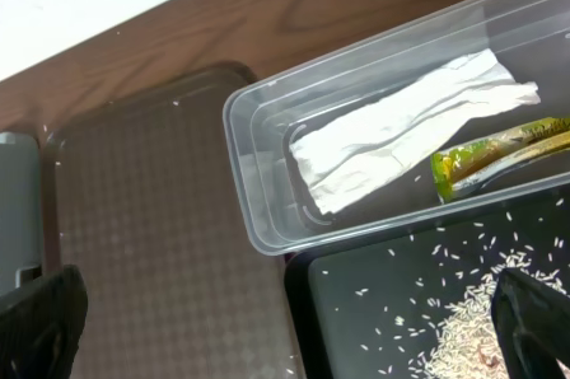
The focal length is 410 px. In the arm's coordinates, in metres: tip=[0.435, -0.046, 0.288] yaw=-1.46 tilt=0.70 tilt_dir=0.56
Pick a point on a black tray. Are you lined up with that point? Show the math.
Black tray: at (351, 266)
Going straight down, the gripper lands at: (399, 250)
Error right in the picture ≈ -0.043 m
Error up in the picture ≈ -0.015 m
Picture right, in the arm's axes = (cos(yaw), sin(yaw)) = (cos(-1.46), sin(-1.46)) = (0.111, -0.994)
Picture up, in the arm's axes = (-sin(yaw), cos(yaw)) = (0.994, 0.111)
Move = error right * picture right + error up * picture up = -0.043 * (0.111, -0.994) + (-0.015) * (0.994, 0.111) = (-0.020, 0.041) m
Goal = tip + move = (0.435, -0.046) + (-0.020, 0.041) = (0.415, -0.005) m
Length of the move = sqrt((-0.020)^2 + 0.041^2) = 0.046 m
Lined up (within 0.02 m)? 0.046 >= 0.02, so no
